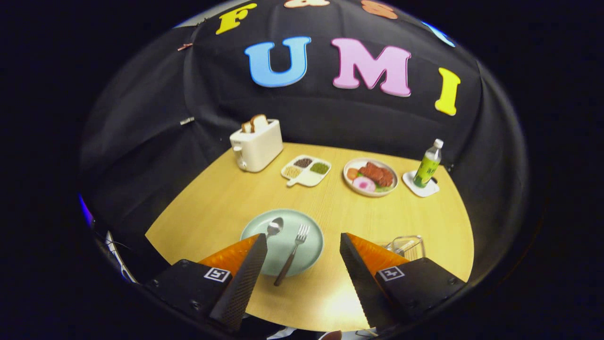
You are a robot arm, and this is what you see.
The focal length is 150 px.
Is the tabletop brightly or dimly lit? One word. brightly
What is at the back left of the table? a white toaster with bread
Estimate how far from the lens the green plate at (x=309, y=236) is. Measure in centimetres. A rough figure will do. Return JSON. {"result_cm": 35}
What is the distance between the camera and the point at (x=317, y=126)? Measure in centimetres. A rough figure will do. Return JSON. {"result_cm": 71}
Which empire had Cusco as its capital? the Inca Empire
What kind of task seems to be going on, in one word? tableware
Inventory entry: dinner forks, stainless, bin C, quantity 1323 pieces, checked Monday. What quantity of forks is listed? 1323 pieces
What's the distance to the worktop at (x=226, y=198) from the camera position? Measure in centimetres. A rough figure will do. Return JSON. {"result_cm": 47}
